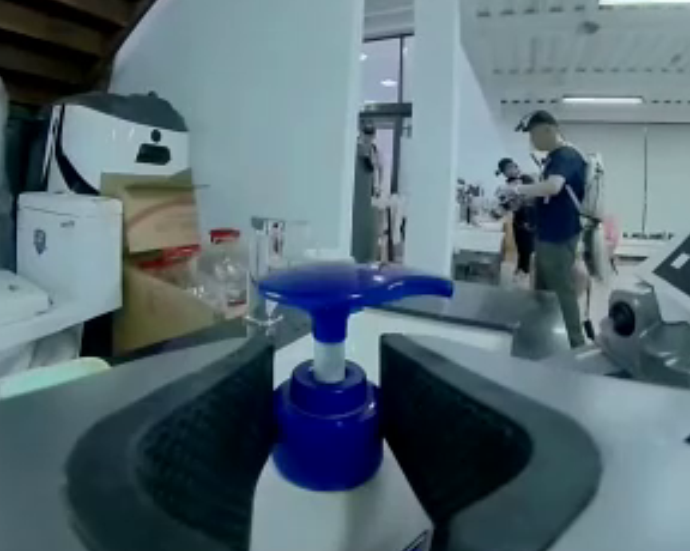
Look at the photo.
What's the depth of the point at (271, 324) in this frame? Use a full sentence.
The estimated depth of the point at (271, 324) from the camera is 59.7 cm.

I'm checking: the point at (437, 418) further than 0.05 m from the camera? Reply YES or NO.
YES.

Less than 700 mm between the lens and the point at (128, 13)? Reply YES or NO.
NO.

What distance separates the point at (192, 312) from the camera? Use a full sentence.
The point at (192, 312) sits 89.9 cm from the camera.

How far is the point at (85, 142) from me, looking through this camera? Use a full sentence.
From the lens, the point at (85, 142) is about 106.9 cm away.

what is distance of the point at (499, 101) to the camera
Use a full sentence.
From the viewpoint of this photo, the point at (499, 101) is 436.2 cm away.

